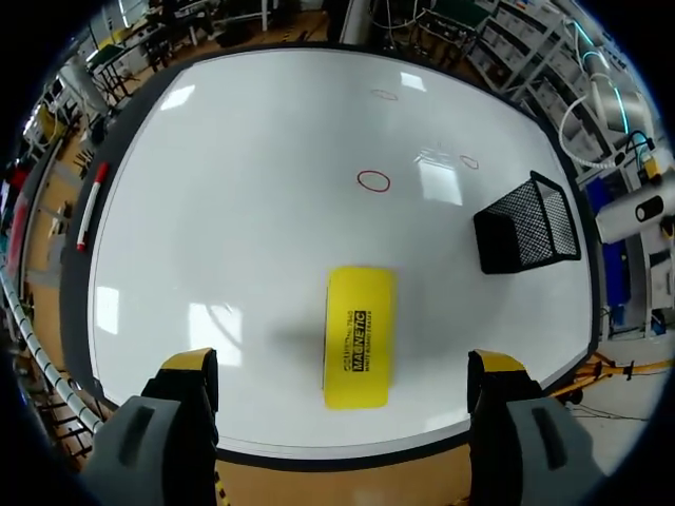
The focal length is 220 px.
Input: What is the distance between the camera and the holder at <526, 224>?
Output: 14.3 cm
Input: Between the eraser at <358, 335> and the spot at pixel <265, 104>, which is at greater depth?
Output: the spot at pixel <265, 104>
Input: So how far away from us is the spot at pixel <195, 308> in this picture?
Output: 16.3 cm
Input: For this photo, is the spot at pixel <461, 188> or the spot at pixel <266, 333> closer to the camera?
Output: the spot at pixel <266, 333>
